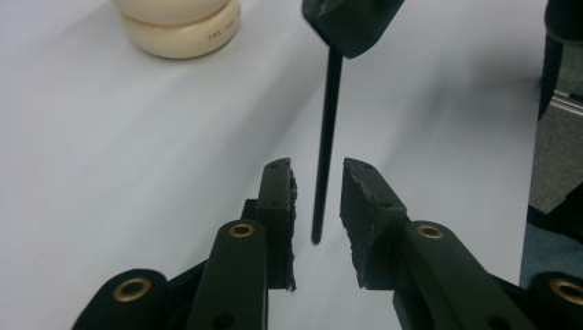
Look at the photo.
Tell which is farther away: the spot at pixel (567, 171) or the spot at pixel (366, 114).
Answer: The spot at pixel (567, 171).
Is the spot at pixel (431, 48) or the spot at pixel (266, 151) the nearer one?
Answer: The spot at pixel (266, 151).
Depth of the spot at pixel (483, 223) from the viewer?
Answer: Approximately 19.6 centimeters.
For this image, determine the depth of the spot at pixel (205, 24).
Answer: Approximately 23.8 centimeters.
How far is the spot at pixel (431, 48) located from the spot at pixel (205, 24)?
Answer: Approximately 20.0 centimeters.
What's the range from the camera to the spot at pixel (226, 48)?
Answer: Approximately 26.8 centimeters.
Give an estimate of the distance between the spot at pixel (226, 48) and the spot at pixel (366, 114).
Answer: Approximately 13.8 centimeters.
